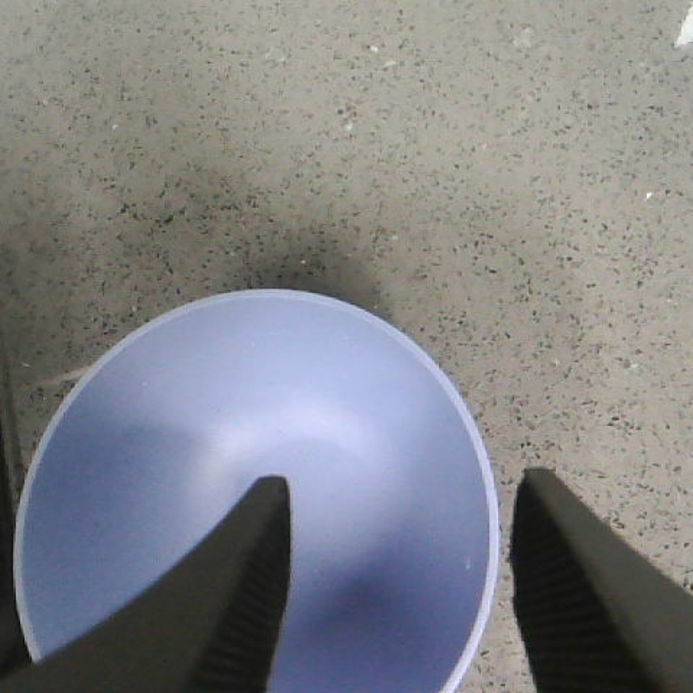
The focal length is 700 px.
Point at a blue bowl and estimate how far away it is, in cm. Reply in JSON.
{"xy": [241, 386], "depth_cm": 27.4}
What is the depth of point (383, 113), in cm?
33.0
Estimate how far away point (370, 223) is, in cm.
31.7
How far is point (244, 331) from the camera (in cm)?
24.8
